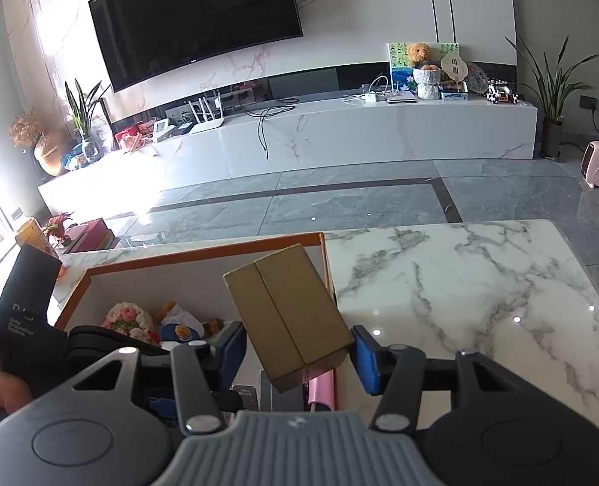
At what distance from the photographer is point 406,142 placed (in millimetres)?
1487

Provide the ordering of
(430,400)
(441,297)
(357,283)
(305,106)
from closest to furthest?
(430,400) < (441,297) < (357,283) < (305,106)

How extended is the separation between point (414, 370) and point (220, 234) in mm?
1297

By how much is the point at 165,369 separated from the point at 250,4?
5.518 feet

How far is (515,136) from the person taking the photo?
1349mm

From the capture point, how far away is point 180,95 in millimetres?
1666

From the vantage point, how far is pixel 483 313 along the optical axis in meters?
0.324

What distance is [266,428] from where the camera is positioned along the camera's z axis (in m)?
0.053

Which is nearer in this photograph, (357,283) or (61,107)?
(357,283)

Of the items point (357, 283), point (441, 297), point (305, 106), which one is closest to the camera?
point (441, 297)

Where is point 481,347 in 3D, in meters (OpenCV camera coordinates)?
(0.196, 0.111, 0.292)

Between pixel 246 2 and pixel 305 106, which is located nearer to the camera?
pixel 246 2

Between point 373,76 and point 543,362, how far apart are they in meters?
1.676

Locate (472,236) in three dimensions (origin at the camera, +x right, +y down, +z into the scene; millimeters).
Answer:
(259, -12, 432)

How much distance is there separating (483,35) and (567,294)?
1.643 metres

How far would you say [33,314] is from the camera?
132 mm

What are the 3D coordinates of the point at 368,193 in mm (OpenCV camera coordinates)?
(298, -215, 1362)

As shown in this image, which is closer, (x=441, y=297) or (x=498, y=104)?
(x=441, y=297)

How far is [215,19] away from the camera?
1.299 metres

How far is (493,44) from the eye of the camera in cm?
126.2

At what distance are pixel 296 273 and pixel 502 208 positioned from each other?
1284 millimetres

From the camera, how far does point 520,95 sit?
4.217 feet

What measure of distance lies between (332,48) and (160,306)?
157.4cm
